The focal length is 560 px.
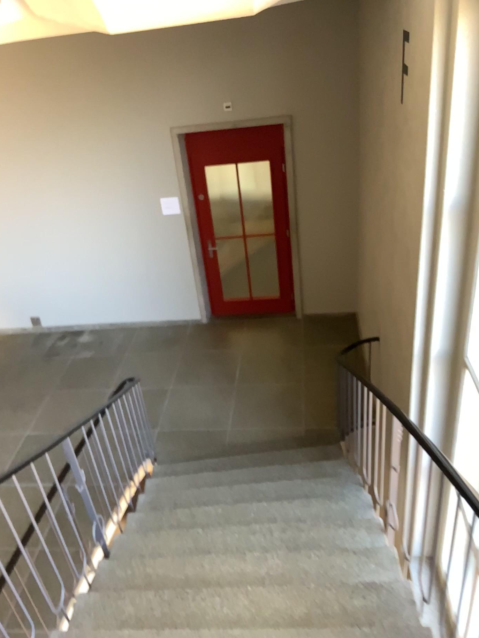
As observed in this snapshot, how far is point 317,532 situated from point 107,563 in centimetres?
117

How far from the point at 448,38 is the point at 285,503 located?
2775mm

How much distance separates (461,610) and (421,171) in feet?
7.68

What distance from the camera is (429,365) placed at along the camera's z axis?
3280 mm

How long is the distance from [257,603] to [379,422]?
5.16ft

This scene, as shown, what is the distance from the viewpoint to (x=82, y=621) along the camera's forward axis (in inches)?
99.4

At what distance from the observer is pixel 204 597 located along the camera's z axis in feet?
8.76

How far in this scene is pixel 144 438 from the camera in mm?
4398

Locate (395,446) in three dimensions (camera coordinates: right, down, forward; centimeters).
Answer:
(105, 86, 379)

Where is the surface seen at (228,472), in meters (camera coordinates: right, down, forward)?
(-0.09, 1.18, 4.33)

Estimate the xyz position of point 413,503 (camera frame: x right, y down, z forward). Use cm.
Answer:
(119, 126, 384)

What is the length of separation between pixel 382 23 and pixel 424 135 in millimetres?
1702

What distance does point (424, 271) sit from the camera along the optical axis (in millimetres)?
3068

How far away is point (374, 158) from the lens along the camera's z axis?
466 centimetres

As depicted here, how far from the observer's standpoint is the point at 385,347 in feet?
12.9

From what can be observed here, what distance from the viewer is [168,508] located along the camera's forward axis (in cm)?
375

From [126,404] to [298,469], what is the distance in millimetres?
1389

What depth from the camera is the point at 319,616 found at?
246 centimetres

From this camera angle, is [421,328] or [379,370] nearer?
[421,328]
